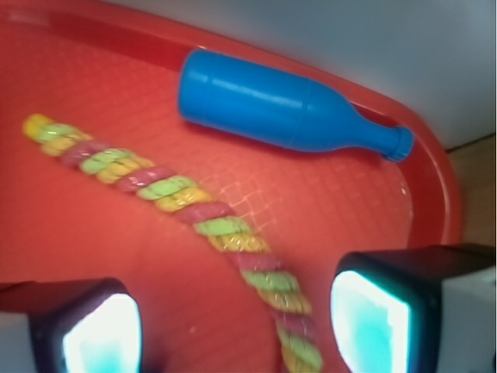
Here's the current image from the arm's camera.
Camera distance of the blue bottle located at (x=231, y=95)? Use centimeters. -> 10.7 cm
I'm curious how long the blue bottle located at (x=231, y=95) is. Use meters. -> 0.108 m
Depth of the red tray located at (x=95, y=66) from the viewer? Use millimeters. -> 132 mm
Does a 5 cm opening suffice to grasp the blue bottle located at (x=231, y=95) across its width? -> yes
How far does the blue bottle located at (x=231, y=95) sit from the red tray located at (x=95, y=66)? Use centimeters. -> 8.2 cm
